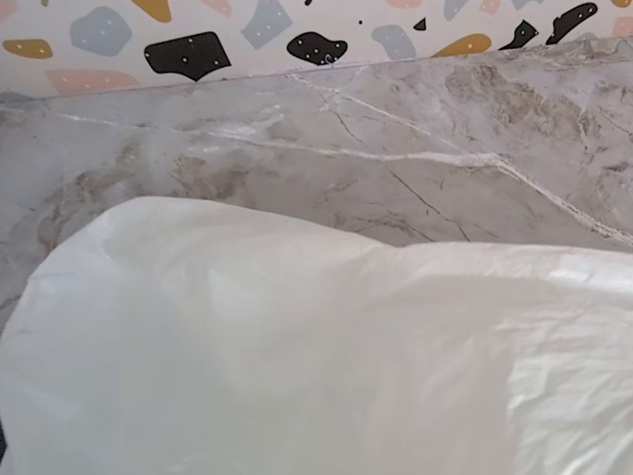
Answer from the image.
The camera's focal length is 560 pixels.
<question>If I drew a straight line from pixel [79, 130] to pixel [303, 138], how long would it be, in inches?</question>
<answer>5.9 inches</answer>
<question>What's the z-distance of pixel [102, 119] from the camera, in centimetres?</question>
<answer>48.7 centimetres</answer>
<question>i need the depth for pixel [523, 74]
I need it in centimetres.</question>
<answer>51.3 centimetres</answer>
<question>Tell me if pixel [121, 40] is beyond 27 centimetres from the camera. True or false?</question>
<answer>true</answer>
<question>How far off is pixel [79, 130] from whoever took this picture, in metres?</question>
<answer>0.482 metres</answer>
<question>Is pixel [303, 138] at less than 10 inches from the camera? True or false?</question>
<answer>false</answer>
